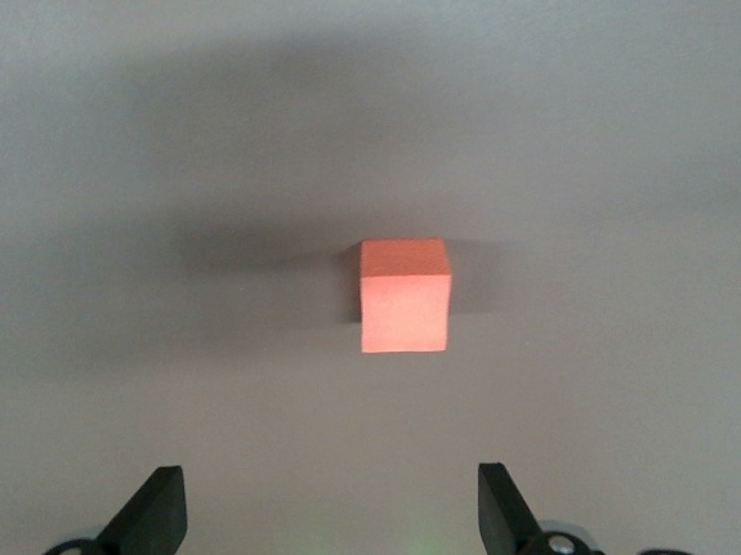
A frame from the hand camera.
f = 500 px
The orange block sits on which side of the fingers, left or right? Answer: Hmm, right.
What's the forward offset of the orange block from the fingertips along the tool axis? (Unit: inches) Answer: I'd say 6.9 inches.
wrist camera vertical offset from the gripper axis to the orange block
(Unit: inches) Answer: Nudge it 2.0 inches up.
